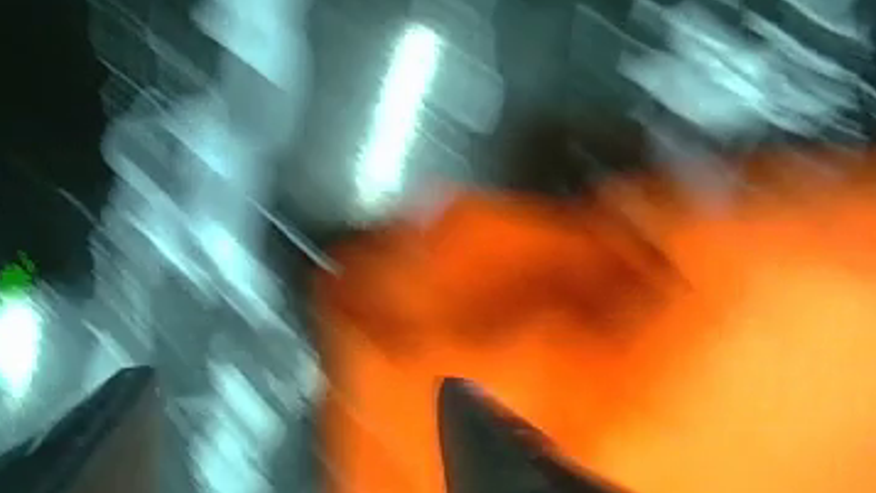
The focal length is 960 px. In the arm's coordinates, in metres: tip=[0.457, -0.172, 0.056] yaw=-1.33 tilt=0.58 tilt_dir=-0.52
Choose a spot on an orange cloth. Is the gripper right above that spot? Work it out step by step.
Orange cloth: pixel (828, 371)
Where the gripper would land: (241, 320)
Offset right in the picture: about 0.106 m
Offset up in the picture: about -0.014 m
Picture right, in the arm's axes = (cos(yaw), sin(yaw)) = (cos(-1.33), sin(-1.33)) = (0.238, -0.971)
Picture up, in the arm's axes = (-sin(yaw), cos(yaw)) = (0.971, 0.238)
Move = offset right * picture right + offset up * picture up = 0.106 * (0.238, -0.971) + (-0.014) * (0.971, 0.238) = (0.012, -0.106) m
Goal = tip + move = (0.457, -0.172) + (0.012, -0.106) = (0.469, -0.278) m
Distance to move = sqrt(0.012^2 + (-0.106)^2) = 0.107 m
Lined up (within 0.02 m)? 0.107 >= 0.02, so no
